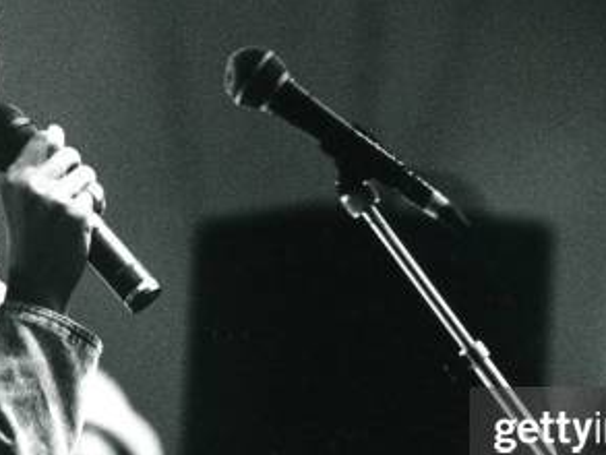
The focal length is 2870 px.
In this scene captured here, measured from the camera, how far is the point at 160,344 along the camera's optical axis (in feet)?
17.4

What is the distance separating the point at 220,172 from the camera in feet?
17.7

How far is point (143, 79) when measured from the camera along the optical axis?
17.8 feet

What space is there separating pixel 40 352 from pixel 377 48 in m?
0.94

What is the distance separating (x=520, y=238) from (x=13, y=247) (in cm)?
96

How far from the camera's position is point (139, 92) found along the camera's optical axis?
5.42m

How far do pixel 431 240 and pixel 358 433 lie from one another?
1.26 ft

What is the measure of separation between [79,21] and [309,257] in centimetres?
63

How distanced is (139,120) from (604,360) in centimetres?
98

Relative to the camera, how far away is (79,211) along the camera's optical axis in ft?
17.1

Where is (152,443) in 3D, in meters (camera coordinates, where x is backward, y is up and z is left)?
(-5.29, -0.40, 0.28)

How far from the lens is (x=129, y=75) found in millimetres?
5429

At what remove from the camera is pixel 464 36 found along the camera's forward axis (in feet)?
18.1

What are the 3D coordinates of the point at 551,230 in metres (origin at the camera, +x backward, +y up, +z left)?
(-5.45, -0.01, -0.47)

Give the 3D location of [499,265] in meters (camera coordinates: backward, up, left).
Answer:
(-5.40, -0.07, -0.37)

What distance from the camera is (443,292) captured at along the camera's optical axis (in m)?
5.32

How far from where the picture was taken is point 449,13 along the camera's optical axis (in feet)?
18.1

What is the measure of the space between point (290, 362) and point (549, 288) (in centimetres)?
52
